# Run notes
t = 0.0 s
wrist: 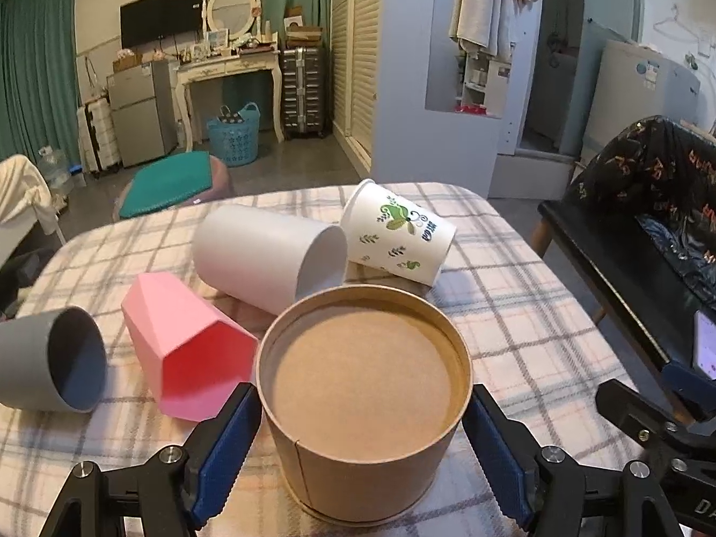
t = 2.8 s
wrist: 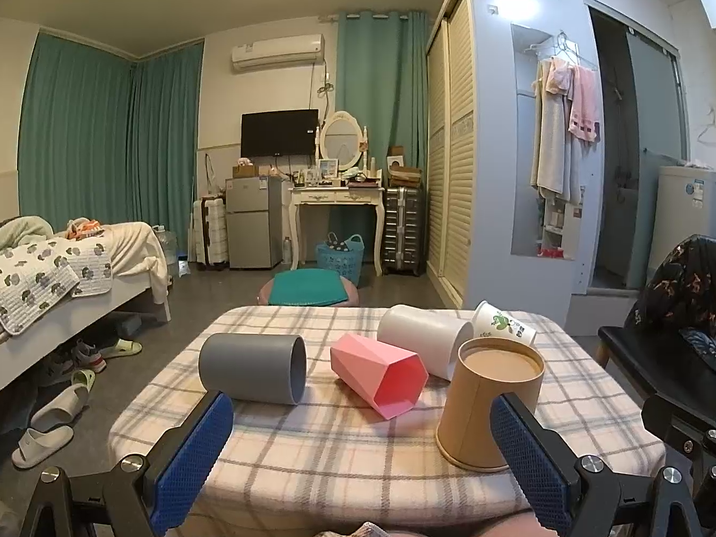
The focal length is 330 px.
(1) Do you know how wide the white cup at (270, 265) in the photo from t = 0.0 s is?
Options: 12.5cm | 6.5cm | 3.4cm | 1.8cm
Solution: 6.5cm
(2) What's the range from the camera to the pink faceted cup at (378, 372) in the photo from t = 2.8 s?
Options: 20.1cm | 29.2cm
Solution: 29.2cm
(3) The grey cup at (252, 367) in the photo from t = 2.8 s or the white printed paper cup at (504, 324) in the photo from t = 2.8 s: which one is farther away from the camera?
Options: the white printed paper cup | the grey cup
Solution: the white printed paper cup
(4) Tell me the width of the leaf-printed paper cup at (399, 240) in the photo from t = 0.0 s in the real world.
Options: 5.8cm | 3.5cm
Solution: 5.8cm
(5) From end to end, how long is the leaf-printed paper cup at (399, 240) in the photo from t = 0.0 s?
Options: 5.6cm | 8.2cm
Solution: 8.2cm
